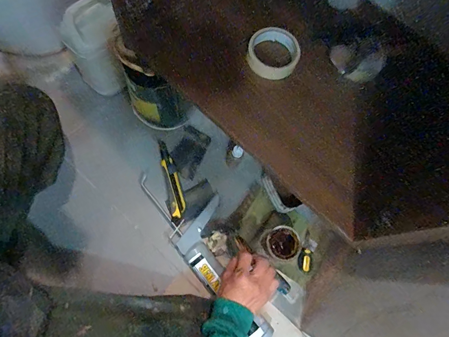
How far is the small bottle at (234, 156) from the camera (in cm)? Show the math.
Endpoints: (235, 144), (235, 166)
Actual span ≈ 5.1 cm
Span in pixels = 166 - 144 = 22 px
Focal length ≈ 320 px
Depth = focal length * actual span / span in pixels = 320 * 5.1 / 22 = 74.2 cm
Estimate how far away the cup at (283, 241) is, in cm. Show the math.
Endpoints: (260, 241), (300, 241)
Actual span ≈ 8.7 cm
Span in pixels = 300 - 260 = 40 px
Depth = focal length * actual span / span in pixels = 320 * 8.7 / 40 = 69.6 cm
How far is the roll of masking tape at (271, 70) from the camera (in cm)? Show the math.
Endpoints: (246, 54), (301, 54)
Actual span ≈ 9.9 cm
Span in pixels = 301 - 246 = 55 px
Depth = focal length * actual span / span in pixels = 320 * 9.9 / 55 = 57.6 cm
